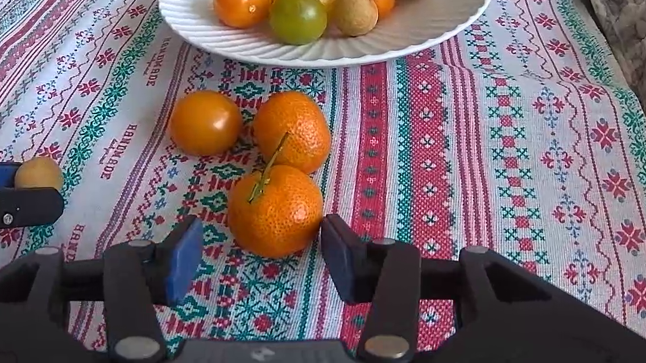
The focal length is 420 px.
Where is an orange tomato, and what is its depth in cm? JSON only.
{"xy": [206, 122], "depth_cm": 20.1}
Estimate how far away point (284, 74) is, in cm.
23.6
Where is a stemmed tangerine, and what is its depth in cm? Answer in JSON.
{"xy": [276, 210], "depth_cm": 15.3}
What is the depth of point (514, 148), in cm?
17.8
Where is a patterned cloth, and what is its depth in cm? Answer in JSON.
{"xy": [520, 138], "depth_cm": 17.9}
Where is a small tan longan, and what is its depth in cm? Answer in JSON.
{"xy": [38, 173], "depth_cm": 19.1}
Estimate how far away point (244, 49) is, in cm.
20.5
